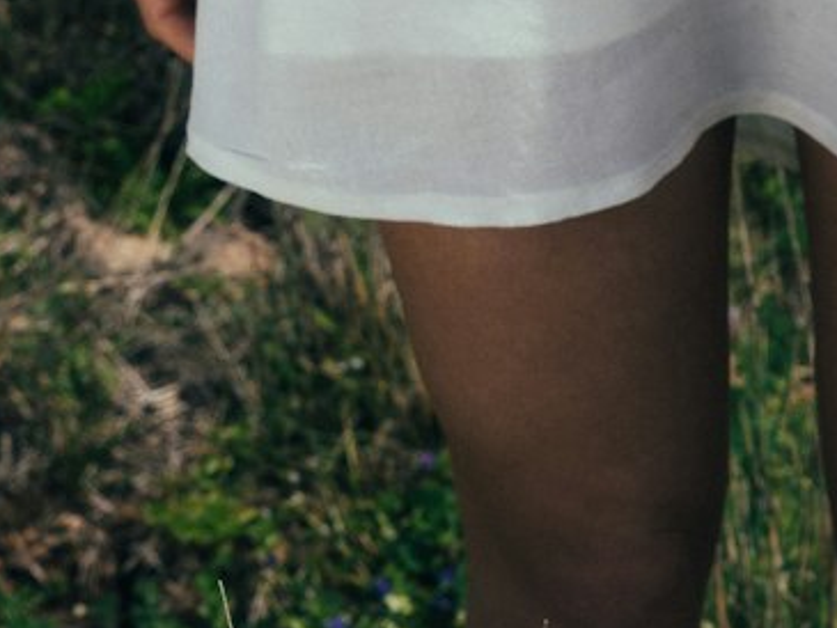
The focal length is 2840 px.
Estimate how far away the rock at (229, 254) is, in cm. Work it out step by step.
Edges: (177, 254), (279, 254)
True size ≈ 11.0 cm
Size in the image = 279 - 177 = 102 px
Distance = focal length · true size / size in the image = 2840 · 11.0 / 102 = 306.3 cm
